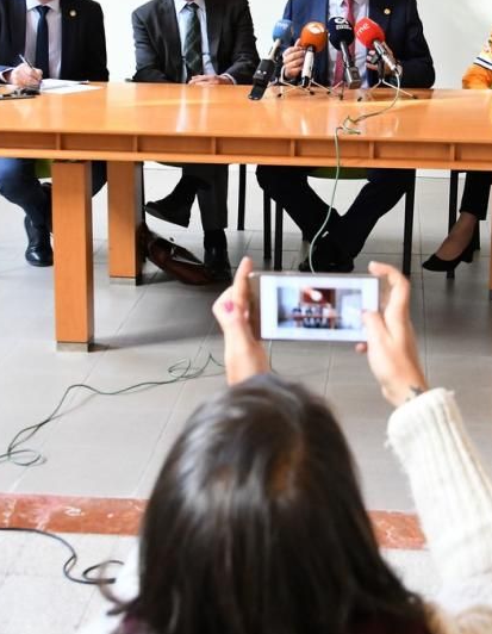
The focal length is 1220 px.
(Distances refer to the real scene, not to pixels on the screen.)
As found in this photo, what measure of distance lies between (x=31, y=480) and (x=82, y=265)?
3.03 ft

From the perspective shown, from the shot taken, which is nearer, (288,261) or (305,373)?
(305,373)

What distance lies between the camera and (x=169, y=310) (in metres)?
4.00

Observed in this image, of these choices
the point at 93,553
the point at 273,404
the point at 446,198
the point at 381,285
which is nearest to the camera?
the point at 273,404

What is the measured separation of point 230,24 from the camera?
4.61m

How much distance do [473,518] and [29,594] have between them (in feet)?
4.68

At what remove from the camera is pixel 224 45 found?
15.1ft

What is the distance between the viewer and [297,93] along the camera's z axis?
13.6ft

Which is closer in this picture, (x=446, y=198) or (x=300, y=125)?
(x=300, y=125)

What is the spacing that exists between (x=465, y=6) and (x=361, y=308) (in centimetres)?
484

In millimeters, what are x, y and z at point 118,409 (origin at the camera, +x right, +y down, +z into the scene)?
(-333, 241, 3193)

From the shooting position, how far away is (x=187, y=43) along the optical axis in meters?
4.59

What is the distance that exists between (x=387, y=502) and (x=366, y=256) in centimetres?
209

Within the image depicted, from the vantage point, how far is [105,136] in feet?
11.1

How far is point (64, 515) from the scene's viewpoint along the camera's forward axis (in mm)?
2628

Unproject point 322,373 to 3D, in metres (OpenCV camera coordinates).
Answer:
(0.22, 0.16, 3.49)

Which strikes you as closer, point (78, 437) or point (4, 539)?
point (4, 539)

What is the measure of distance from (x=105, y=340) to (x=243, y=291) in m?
2.37

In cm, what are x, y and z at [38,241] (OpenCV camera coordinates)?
(-76, -28, 450)

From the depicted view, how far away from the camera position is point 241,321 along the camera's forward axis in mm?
1340

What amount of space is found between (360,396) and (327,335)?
1.86 meters

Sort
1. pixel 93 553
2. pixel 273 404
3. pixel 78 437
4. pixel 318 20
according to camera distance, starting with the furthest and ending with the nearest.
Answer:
pixel 318 20, pixel 78 437, pixel 93 553, pixel 273 404

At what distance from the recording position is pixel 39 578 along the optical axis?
94.2 inches
